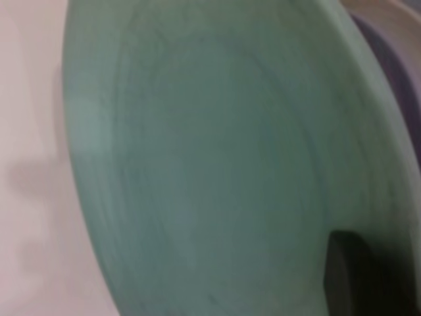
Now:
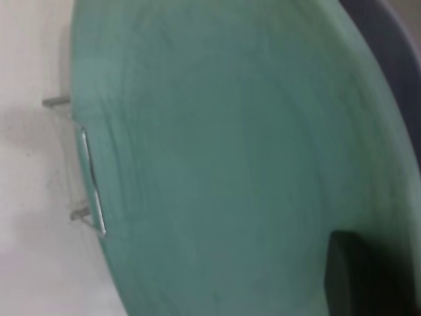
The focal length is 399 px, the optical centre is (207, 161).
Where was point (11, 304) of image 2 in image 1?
[111, 302]
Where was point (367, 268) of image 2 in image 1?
on the gripper
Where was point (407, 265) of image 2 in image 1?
on the gripper
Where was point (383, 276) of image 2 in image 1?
on the gripper
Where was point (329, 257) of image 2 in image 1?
on the gripper
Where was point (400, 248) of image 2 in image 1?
on the gripper
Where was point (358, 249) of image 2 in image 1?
on the gripper
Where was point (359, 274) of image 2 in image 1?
on the gripper
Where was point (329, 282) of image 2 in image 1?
on the gripper
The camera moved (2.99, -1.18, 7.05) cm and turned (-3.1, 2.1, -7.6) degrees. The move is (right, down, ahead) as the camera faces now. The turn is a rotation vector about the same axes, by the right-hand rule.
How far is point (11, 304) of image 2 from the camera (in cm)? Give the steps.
In image 1: (111, 302)
Lens distortion: small
With the camera's turn undone = (111, 302) rotated by (3.1, -2.1, 7.6) degrees = (81, 265)
Shift in x = 81 - 11 = 70 px
Pixels from centre = 81 - 207 = -126 px
Depth = (focal length * move right - pixels from centre * move ahead) / shift = (399 * 2.99 - (-126) * 7.05) / 70 = (1193.01 - (-888.3)) / 70 = 2081.31 / 70 = 29.7 cm
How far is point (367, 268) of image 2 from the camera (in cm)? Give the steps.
In image 1: it moves with the camera, so can't triangulate
Depth by eye: about 10.1 cm
